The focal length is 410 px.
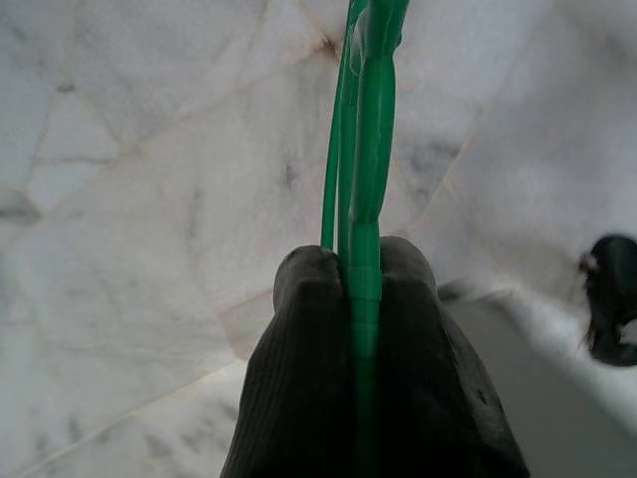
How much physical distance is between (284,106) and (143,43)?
0.853 ft

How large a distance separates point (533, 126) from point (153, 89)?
0.60 m

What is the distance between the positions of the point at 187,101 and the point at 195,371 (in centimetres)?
44.7

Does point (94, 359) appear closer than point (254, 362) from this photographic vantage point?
No

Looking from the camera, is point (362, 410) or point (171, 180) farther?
point (171, 180)

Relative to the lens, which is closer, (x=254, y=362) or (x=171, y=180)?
(x=254, y=362)

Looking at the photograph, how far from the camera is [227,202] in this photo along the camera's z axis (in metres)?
0.66

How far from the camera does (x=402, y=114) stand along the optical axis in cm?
61.7

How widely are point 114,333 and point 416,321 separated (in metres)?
0.74

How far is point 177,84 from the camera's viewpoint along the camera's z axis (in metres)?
0.66

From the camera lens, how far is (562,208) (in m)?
0.60

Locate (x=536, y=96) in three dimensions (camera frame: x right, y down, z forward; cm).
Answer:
(32.0, -21.0, 59.6)

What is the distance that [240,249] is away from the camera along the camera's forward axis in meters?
0.66

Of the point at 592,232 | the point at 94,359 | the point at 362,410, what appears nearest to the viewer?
the point at 362,410

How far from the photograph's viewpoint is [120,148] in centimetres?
67.2

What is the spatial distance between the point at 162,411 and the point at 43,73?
0.61 metres

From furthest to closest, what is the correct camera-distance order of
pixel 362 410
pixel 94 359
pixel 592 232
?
pixel 94 359 > pixel 592 232 > pixel 362 410

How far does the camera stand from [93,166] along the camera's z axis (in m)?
0.68

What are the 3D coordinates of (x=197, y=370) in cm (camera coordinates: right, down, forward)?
(-20.7, 22.2, 66.6)

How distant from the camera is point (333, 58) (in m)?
0.63

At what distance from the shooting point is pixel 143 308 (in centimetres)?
67.9

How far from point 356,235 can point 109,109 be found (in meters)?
0.73

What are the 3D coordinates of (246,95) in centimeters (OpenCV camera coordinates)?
(-12.2, -22.8, 64.4)
